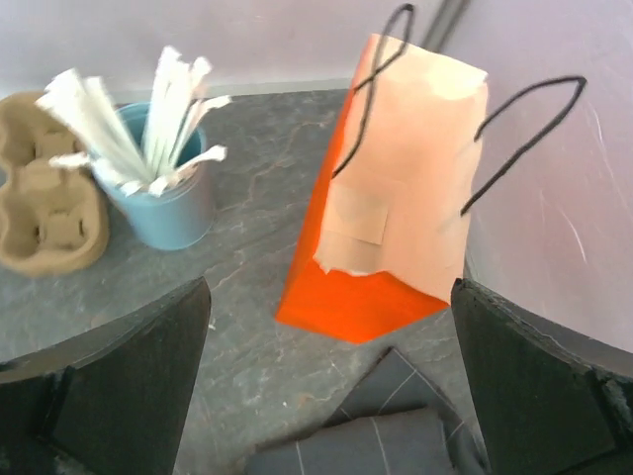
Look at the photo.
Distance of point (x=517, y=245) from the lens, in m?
0.532 m
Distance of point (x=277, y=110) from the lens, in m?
0.650 m
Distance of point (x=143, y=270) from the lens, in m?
0.532 m
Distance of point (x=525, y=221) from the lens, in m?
0.514 m
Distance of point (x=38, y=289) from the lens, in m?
0.507 m
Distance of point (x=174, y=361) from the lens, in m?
0.117 m
